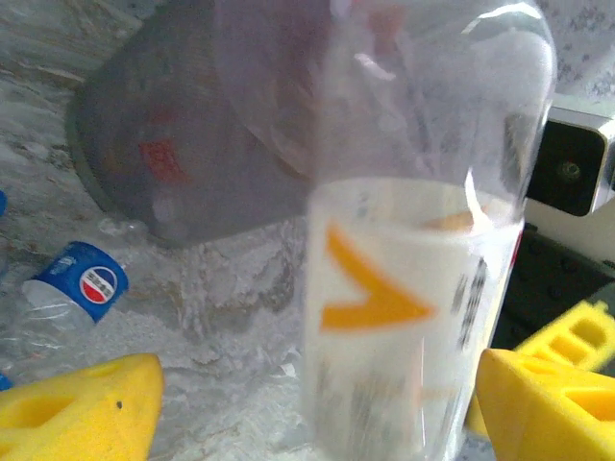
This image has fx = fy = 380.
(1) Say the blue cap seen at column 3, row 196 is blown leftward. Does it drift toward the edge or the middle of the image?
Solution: the edge
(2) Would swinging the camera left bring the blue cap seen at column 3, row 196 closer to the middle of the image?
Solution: yes
